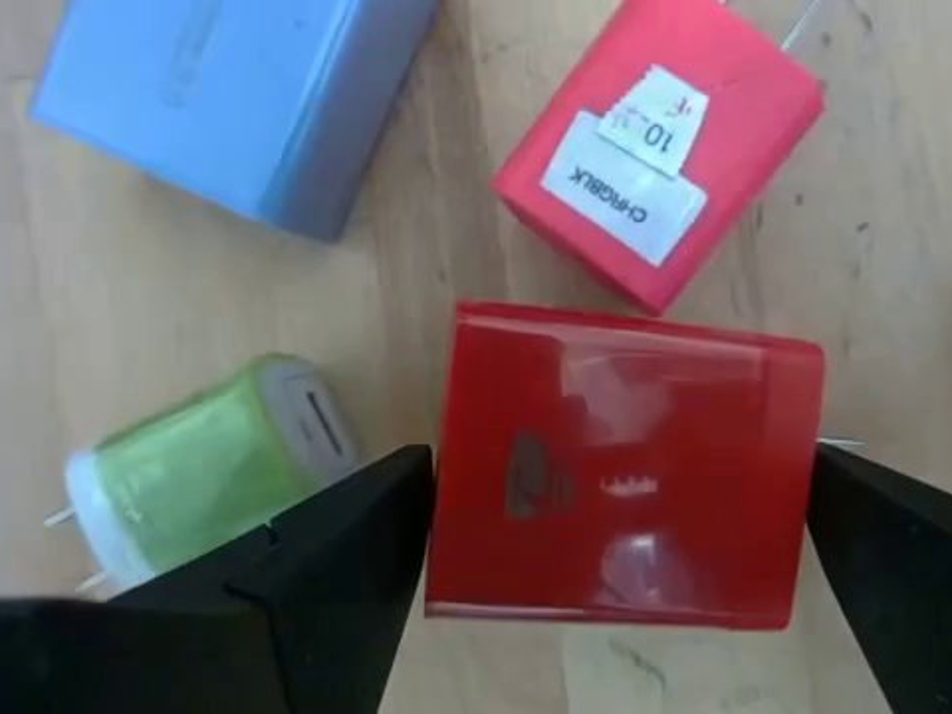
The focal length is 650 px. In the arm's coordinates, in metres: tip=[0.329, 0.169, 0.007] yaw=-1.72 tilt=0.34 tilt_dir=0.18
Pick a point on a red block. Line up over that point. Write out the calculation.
Red block: pixel (613, 471)
Where the gripper would land: (616, 469)
Error right in the picture ≈ 0.000 m
Error up in the picture ≈ 0.005 m
Picture right, in the arm's axes = (cos(yaw), sin(yaw)) = (cos(-1.72), sin(-1.72)) = (-0.149, -0.989)
Picture up, in the arm's axes = (-sin(yaw), cos(yaw)) = (0.989, -0.149)
Move = error right × picture right + error up × picture up = 0.000 × (-0.149, -0.989) + 0.005 × (0.989, -0.149) = (0.005, -0.001) m
New position = tip + move = (0.329, 0.169) + (0.005, -0.001) = (0.334, 0.168) m
Distance to move = √(0.005² + (-0.001)²) = 0.005 m
Lined up already (within 0.02 m)? 0.005 < 0.02, so yes
